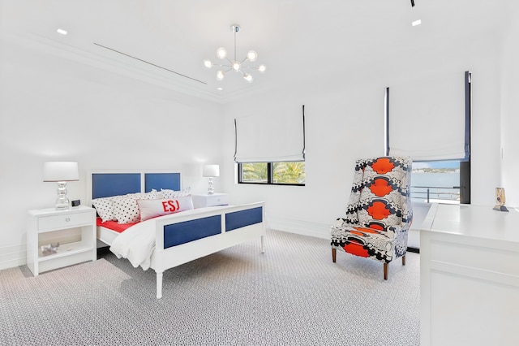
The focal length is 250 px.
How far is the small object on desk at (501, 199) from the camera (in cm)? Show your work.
Edges: (503, 188), (500, 211)
Real size ≈ 16.7 cm
Size in pixels = √((503 − 500)² + (211 − 188)²) = 23 px
Distance = focal length × real size ÷ size in pixels = 250 × 16.7 ÷ 23 = 181.5 cm
